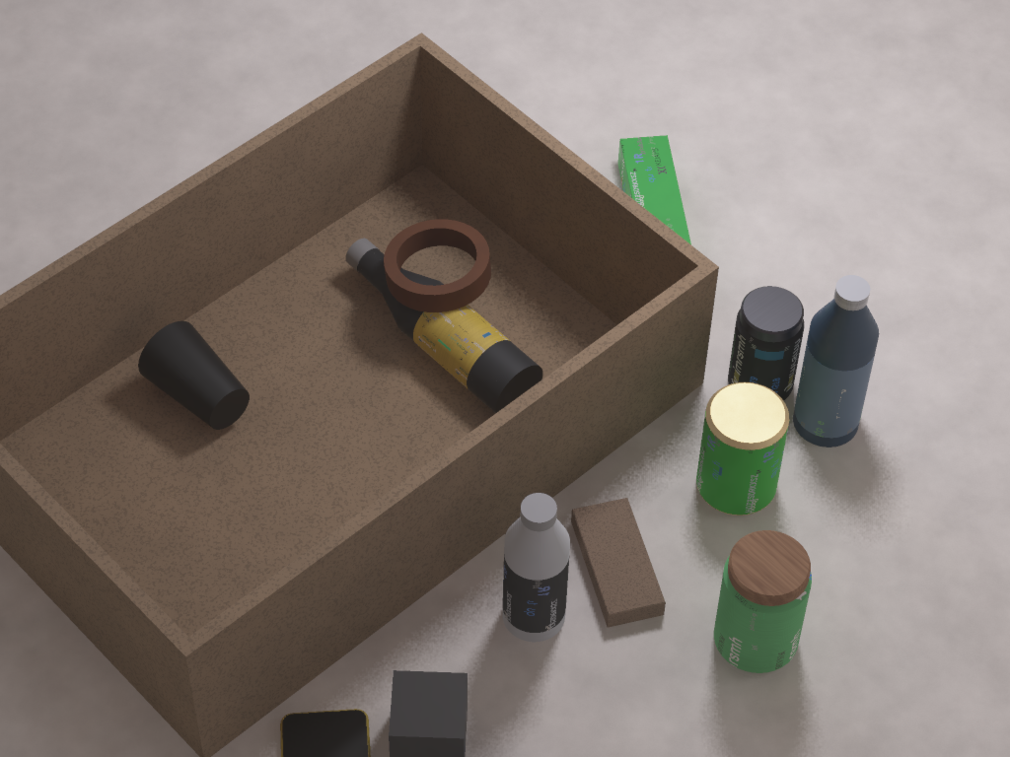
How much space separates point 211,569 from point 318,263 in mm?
366

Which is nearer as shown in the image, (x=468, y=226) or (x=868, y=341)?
(x=868, y=341)

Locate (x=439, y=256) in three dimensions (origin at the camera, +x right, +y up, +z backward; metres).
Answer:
(-0.065, 0.120, -2.328)

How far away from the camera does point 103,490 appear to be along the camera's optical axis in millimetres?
2150

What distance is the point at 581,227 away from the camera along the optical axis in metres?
2.23

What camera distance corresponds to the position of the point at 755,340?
2150 millimetres

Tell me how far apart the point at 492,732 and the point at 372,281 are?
0.49m

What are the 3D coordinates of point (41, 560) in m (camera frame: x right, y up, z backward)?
(-0.398, -0.156, -2.030)

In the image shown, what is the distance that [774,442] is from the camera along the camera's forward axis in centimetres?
206.7

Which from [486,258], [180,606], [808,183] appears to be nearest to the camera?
[180,606]

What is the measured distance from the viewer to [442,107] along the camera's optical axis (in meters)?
2.31

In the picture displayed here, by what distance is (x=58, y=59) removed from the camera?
249.2 centimetres

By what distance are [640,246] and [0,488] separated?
24.15 inches

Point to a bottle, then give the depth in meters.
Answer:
[536,571], 1.973 meters

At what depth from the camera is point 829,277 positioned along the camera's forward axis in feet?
7.62

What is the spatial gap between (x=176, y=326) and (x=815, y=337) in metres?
0.59

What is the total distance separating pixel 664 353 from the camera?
2136mm

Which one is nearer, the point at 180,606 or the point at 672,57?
the point at 180,606
